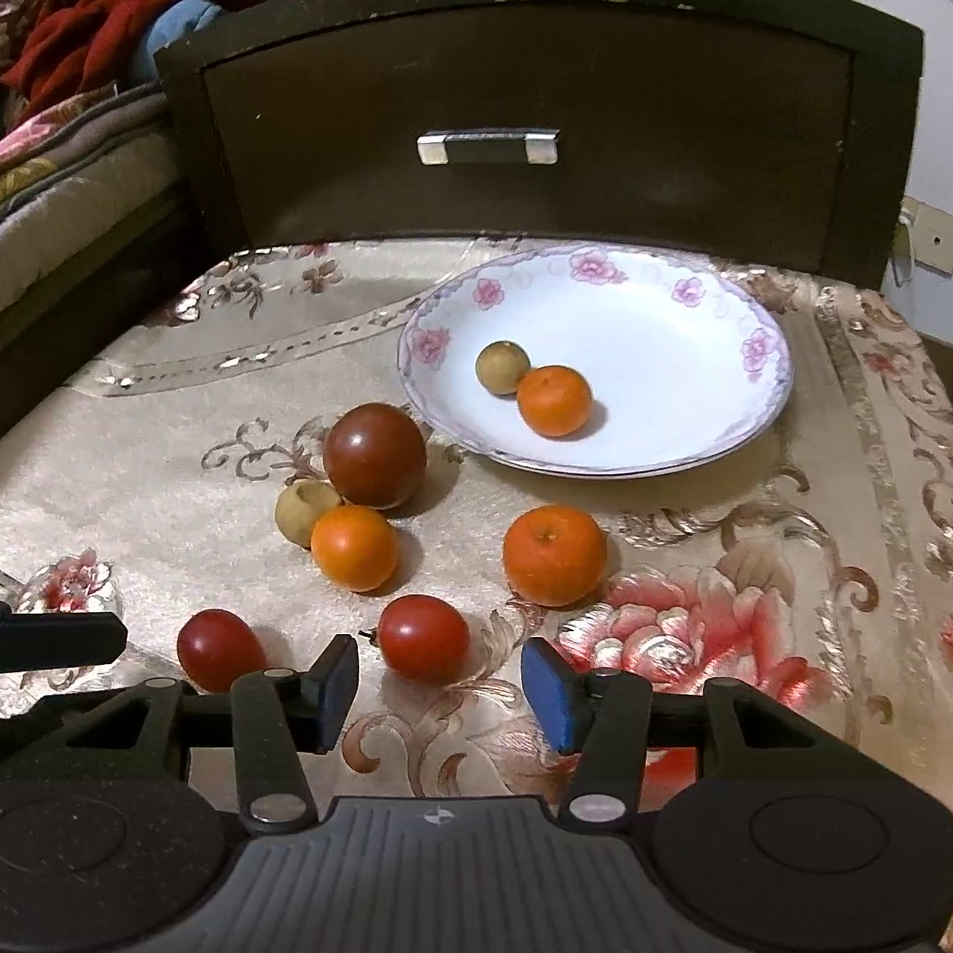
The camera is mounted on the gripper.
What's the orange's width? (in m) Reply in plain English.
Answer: The span of the orange from edge to edge is 0.034 m.
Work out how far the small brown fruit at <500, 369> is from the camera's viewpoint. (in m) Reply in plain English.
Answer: The small brown fruit at <500, 369> appears at a camera distance of 0.227 m.
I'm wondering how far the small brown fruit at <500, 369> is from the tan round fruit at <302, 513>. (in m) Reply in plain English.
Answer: The segment joining the tan round fruit at <302, 513> and the small brown fruit at <500, 369> has a length of 0.103 m.
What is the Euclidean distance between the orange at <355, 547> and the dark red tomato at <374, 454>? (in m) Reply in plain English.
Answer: The real-world distance between the orange and the dark red tomato is approximately 0.037 m.
